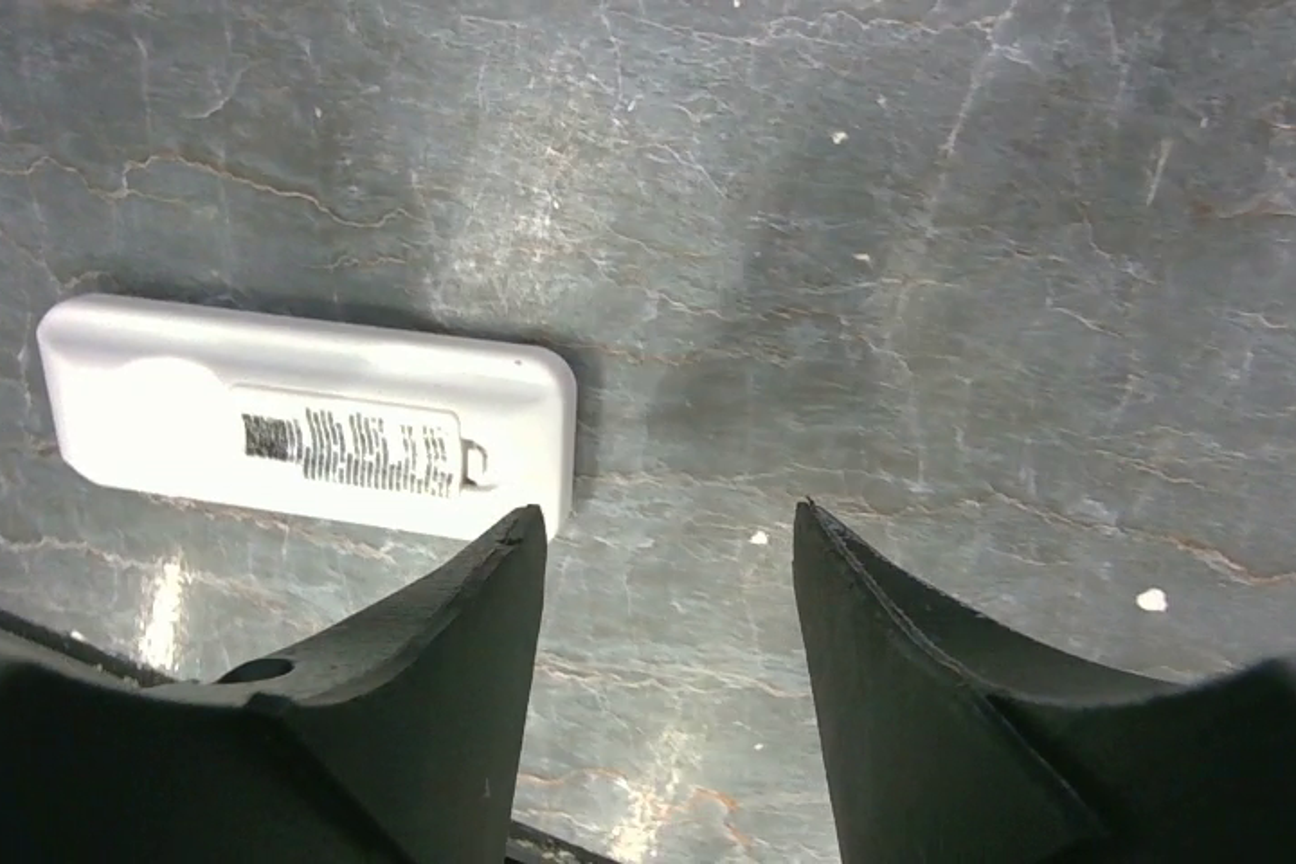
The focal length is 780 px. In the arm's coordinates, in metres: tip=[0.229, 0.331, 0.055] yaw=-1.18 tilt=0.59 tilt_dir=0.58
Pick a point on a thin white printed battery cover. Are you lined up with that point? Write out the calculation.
Thin white printed battery cover: at (368, 445)
Going straight down, the gripper lands at: (692, 448)
Error right in the image ~ -0.073 m
Error up in the image ~ 0.006 m
Image right, in the arm's axes = (cos(yaw), sin(yaw)) = (cos(-1.18), sin(-1.18)) = (0.381, -0.925)
Image up, in the arm's axes = (-sin(yaw), cos(yaw)) = (0.925, 0.381)
Move = error right * image right + error up * image up = -0.073 * (0.381, -0.925) + 0.006 * (0.925, 0.381) = (-0.022, 0.070) m
Target = tip + move = (0.229, 0.331) + (-0.022, 0.070) = (0.207, 0.401) m
Distance to move = sqrt((-0.022)**2 + 0.070**2) = 0.073 m
Lined up (within 0.02 m)? 0.073 >= 0.02, so no
